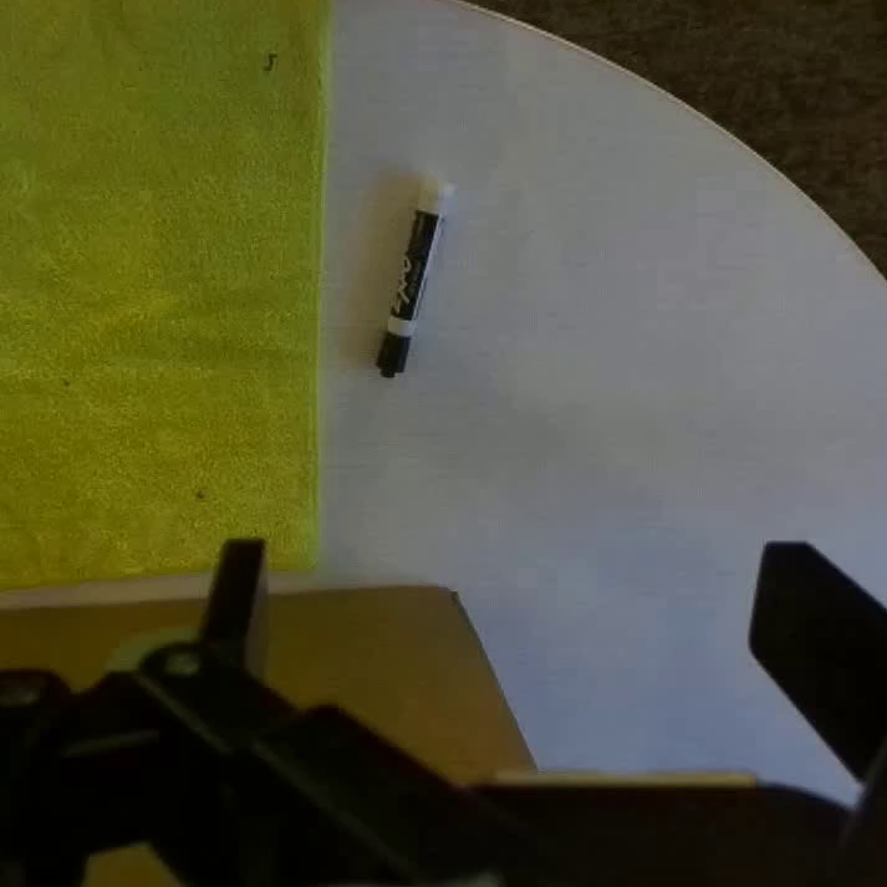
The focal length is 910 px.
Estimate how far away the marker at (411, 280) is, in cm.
54.3
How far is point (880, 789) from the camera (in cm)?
8.7
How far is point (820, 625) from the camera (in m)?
0.139
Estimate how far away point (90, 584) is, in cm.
61.5
